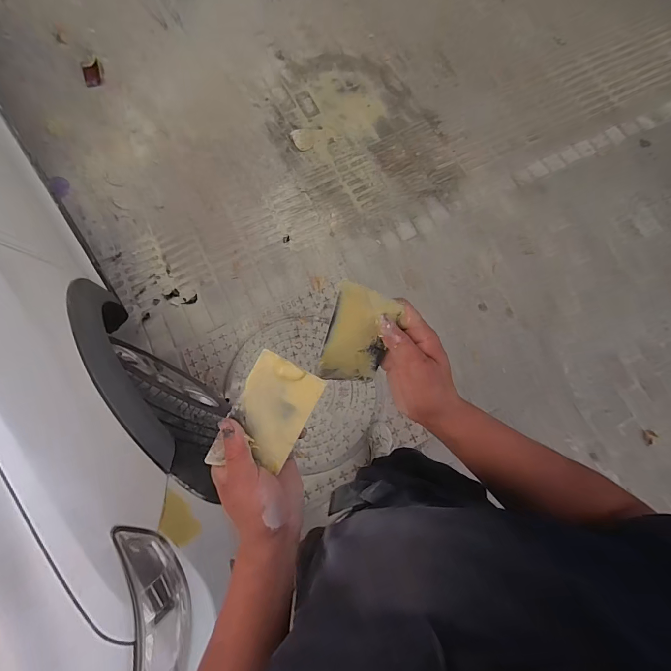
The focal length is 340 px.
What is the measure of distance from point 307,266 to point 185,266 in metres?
0.583

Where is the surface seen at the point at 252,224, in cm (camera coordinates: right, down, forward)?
(-41.3, -55.0, 170.7)

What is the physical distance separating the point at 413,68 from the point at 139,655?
270.3 cm

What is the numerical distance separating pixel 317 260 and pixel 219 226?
518 mm

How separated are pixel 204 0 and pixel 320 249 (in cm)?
171.2

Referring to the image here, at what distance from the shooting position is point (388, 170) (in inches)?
70.10

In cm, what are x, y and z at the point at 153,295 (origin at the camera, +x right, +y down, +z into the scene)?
(-85.4, -18.8, 161.8)

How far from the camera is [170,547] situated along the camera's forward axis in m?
0.745

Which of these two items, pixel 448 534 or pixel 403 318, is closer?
pixel 448 534

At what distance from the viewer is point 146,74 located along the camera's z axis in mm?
1900

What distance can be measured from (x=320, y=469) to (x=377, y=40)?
2.357 metres

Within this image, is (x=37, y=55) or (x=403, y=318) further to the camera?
(x=37, y=55)

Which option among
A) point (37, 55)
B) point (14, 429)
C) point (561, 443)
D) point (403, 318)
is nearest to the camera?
point (403, 318)

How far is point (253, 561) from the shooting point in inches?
13.28

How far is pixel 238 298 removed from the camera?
161.7 cm

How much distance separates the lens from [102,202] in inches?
64.34

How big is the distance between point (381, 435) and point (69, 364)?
3.463 ft

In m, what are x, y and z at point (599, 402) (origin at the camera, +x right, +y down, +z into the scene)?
(1.098, 0.277, 1.432)

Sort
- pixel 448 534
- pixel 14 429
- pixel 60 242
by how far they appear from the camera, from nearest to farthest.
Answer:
pixel 448 534 → pixel 14 429 → pixel 60 242

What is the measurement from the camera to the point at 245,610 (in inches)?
13.05

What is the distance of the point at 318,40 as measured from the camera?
1.972m

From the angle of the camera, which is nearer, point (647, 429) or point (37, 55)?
point (647, 429)

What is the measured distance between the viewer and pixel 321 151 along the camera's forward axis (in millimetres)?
1794
